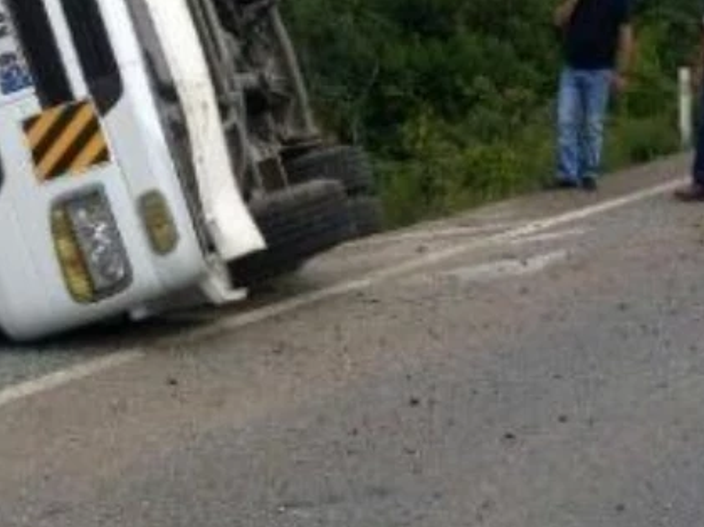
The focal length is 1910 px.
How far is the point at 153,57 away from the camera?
6599 millimetres

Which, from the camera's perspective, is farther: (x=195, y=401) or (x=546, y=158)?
(x=546, y=158)

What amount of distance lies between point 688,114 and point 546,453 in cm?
1081

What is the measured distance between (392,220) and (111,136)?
5738mm

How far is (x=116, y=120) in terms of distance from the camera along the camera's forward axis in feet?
20.7

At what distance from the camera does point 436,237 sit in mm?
10305

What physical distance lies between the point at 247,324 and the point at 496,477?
7.37ft

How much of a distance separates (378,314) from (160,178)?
1.61m

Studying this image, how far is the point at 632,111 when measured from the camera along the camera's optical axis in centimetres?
1976

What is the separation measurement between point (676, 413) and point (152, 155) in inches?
74.5

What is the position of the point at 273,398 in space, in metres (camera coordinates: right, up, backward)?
(-0.26, -0.44, -6.20)

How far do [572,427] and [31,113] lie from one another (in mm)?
2045

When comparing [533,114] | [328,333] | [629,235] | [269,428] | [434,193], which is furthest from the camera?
[533,114]

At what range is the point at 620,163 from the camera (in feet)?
48.5

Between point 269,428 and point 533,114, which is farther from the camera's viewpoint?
point 533,114

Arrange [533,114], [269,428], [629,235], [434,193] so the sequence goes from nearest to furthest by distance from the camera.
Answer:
[269,428] < [629,235] < [434,193] < [533,114]

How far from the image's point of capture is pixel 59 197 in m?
6.28

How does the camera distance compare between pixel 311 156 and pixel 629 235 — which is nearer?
pixel 311 156

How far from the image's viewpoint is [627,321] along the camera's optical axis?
7.50 metres

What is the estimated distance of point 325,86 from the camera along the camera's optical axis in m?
18.7

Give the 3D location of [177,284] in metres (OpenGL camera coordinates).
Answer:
(-0.58, -0.07, -6.39)

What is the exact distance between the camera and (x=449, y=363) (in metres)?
6.74

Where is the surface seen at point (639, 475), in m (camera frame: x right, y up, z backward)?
(0.80, -0.59, -5.36)
